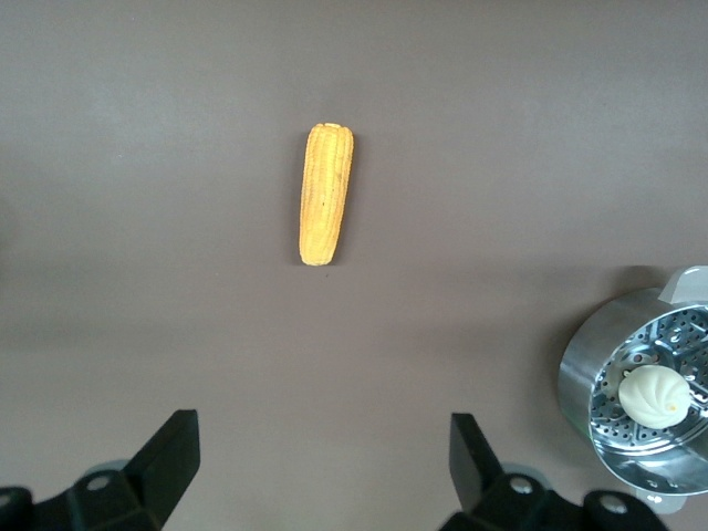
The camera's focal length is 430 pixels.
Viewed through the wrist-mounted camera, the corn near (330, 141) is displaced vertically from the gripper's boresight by 158 mm up.
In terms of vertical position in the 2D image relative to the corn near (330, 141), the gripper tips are further down.
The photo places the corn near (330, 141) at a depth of 449 mm.
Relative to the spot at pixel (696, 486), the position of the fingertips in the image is higher.
